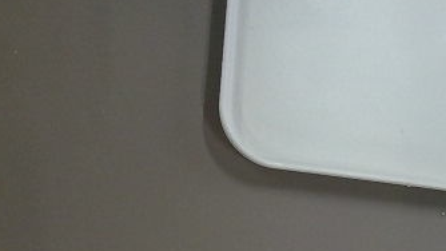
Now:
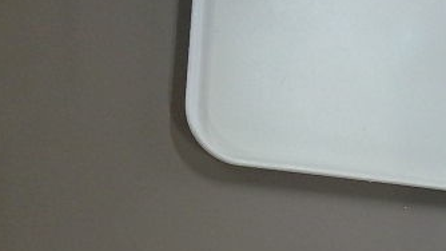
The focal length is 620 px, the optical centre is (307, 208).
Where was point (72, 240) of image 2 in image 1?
[102, 244]
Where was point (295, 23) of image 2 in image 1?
[332, 20]
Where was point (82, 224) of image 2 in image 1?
[111, 228]
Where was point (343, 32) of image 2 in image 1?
[381, 30]
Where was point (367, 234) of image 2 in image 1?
[404, 240]
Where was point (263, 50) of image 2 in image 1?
[299, 48]
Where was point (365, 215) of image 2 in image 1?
[401, 221]
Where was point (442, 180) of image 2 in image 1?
out of view
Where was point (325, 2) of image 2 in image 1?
out of view
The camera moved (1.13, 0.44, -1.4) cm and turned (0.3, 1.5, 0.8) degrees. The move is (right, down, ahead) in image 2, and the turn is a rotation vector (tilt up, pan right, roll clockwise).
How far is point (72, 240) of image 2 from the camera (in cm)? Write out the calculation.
Match in image 1: (102, 244)
Lens distortion: small
With the camera's turn undone = (102, 244) rotated by (-0.3, -1.5, -0.8) degrees = (84, 251)
Parallax in x = 84 − 72 = 12 px
Pixels from centre = 84 − 307 = -223 px
Depth = (focal length × move right − pixels from centre × move ahead) ÷ parallax = (620 × 1.13 − (-223) × (-1.4)) ÷ 12 = (700.6 − 312.2) ÷ 12 = 388.4 ÷ 12 = 32.4 cm
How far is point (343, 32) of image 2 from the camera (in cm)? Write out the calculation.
Match in image 1: (381, 30)
Lens distortion: small
With the camera's turn undone = (381, 30) rotated by (-0.3, -1.5, -0.8) degrees = (362, 33)
Parallax in x = 362 − 343 = 19 px
Pixels from centre = 362 − 307 = 55 px
Depth = (focal length × move right − pixels from centre × move ahead) ÷ parallax = (620 × 1.13 − 55 × (-1.4)) ÷ 19 = (700.6 − (-77)) ÷ 19 = 777.6 ÷ 19 = 40.9 cm
